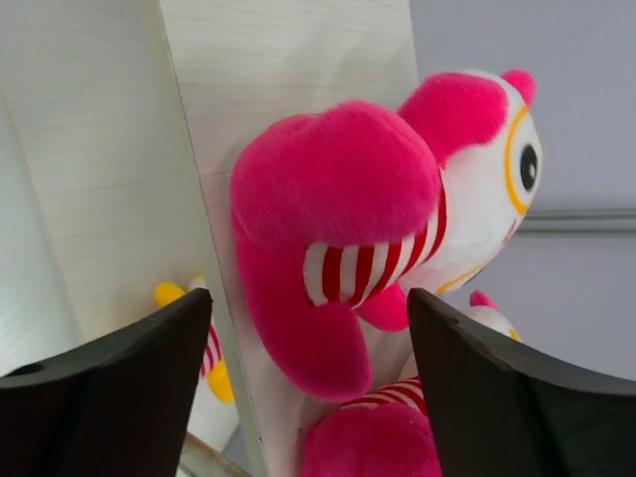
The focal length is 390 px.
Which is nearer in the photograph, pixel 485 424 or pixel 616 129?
pixel 485 424

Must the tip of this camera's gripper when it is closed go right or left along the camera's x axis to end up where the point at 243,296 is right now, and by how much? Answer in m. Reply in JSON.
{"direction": "left", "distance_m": 0.029}

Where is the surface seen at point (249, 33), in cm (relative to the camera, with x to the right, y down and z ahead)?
(-3.2, -9.8, 18.1)

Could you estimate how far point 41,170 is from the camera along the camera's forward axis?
14.03 inches

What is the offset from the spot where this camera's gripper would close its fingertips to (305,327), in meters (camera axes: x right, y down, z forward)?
(-0.001, 0.011, -0.009)

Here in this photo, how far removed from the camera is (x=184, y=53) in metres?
0.16

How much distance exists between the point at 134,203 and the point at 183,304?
1.129ft

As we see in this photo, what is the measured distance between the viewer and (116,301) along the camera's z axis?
40.5 centimetres

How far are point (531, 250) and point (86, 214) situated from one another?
0.61m

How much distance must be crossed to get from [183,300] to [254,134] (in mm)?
93

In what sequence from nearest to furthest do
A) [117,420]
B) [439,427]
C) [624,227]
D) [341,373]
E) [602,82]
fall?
[117,420], [439,427], [341,373], [602,82], [624,227]

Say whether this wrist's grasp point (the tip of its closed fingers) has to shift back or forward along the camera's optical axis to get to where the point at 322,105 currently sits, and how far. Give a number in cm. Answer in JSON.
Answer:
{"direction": "forward", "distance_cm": 6.8}

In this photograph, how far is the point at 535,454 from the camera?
64 millimetres

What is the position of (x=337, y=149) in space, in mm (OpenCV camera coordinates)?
(6, -29, 123)

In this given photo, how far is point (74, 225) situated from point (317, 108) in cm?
29.3

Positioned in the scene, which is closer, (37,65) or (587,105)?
(37,65)

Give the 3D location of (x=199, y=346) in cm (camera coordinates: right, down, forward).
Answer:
(-4.0, 3.5, 13.1)

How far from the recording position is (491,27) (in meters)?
0.46

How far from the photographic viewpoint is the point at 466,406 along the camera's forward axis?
3.54 inches

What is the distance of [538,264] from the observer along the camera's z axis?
23.68 inches

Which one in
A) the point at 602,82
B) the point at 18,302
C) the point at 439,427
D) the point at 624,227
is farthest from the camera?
the point at 624,227

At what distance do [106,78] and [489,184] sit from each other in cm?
40.0

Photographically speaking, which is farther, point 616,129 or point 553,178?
point 553,178

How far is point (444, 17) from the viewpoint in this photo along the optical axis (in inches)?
18.66

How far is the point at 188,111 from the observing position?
159 mm

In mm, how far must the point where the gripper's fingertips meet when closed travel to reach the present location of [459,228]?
71

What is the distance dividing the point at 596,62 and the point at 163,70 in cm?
48.3
